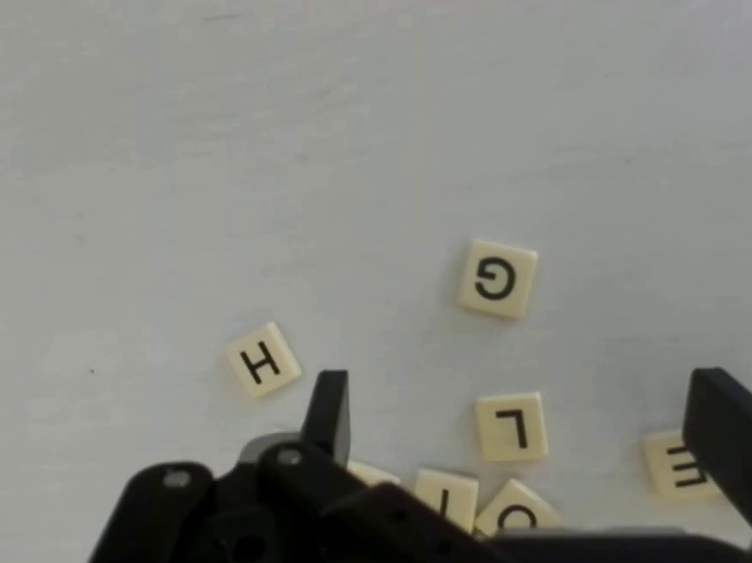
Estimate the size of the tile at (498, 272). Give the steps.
Physical size: about 1.9 cm
Endpoints: (490, 313), (504, 245)
Apparent size = sqrt((504 - 490)^2 + (313 - 245)^2) = 69 px
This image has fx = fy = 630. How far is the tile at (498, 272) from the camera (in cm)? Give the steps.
Distance from the camera = focal length * physical size / apparent size = 630 * 1.9 / 69 = 17.3 cm
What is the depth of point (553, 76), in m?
0.16
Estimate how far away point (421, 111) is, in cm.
17.3
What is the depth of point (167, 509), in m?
0.10
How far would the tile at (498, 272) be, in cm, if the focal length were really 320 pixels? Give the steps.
Distance from the camera = focal length * physical size / apparent size = 320 * 1.9 / 69 = 8.8 cm
